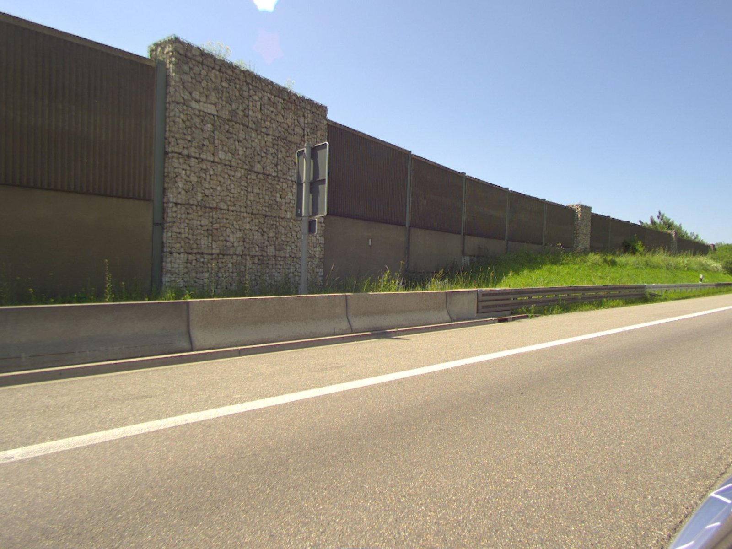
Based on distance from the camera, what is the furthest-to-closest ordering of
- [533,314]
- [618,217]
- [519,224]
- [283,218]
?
[618,217], [519,224], [533,314], [283,218]

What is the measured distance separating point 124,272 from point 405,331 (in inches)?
241

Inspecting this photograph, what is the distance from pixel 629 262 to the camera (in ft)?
113

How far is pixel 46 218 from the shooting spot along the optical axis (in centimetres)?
802

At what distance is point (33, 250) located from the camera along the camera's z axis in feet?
26.0

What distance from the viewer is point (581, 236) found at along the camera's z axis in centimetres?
3245

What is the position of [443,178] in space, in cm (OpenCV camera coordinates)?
(338, -404, 1981)

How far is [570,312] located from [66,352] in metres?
14.8

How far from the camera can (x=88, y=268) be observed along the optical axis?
8544 mm

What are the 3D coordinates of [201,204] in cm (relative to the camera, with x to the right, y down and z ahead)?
(-362, -149, 994)

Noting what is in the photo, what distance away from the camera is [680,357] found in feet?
26.1

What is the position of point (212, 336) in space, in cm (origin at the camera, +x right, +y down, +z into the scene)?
(-267, 105, 790)

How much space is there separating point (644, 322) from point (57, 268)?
14.5m

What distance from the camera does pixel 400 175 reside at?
667 inches

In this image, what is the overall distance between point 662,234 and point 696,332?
43.4m

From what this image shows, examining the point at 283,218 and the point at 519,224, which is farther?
the point at 519,224

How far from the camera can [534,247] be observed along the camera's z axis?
25.7m

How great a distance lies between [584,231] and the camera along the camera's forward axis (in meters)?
32.7

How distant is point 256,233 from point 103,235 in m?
3.55

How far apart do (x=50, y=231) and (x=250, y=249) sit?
4206mm

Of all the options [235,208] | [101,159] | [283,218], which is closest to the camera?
[101,159]

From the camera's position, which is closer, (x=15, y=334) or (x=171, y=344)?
(x=15, y=334)

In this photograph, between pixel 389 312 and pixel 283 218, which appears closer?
pixel 389 312
